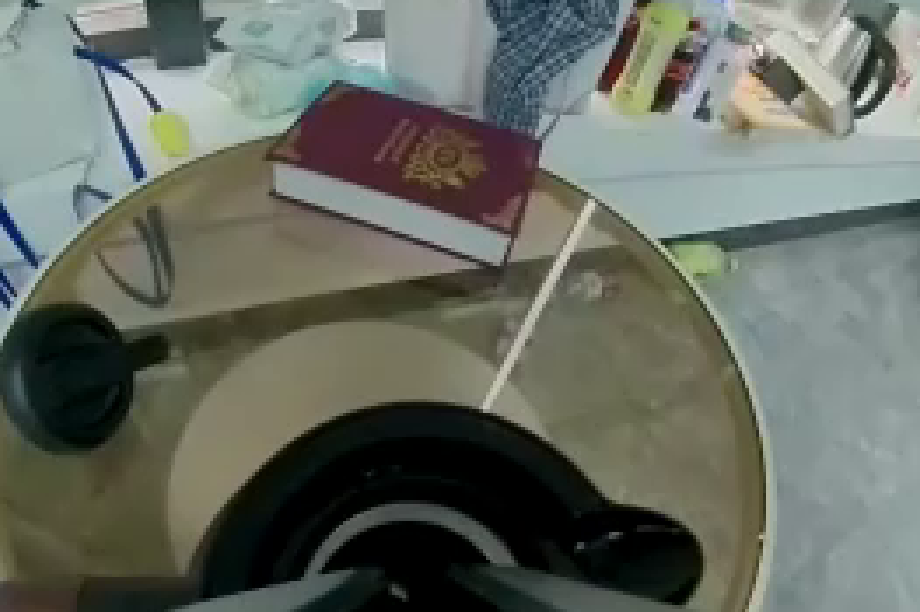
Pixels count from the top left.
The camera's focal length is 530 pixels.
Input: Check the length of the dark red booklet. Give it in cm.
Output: 22.2
